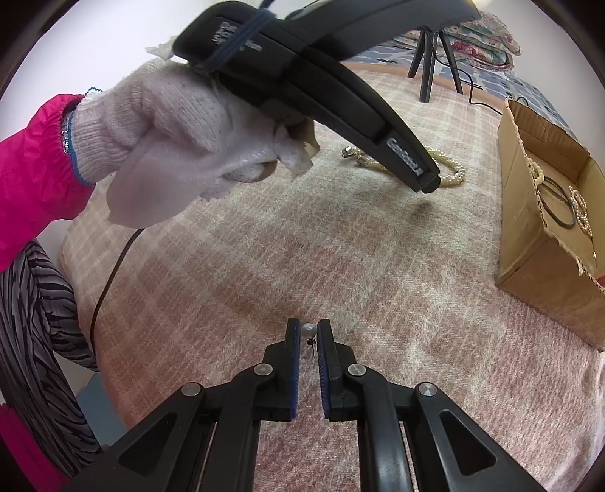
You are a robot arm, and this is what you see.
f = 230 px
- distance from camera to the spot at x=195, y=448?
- About 0.046 m.
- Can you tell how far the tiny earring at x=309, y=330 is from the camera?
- The depth is 0.129 m.
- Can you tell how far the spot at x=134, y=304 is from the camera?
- 0.170 m, roughly.
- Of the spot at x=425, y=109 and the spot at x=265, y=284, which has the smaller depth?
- The nearer one is the spot at x=265, y=284.
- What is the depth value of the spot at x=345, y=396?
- 0.069 m or so.
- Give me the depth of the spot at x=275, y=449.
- It's roughly 0.101 m from the lens.
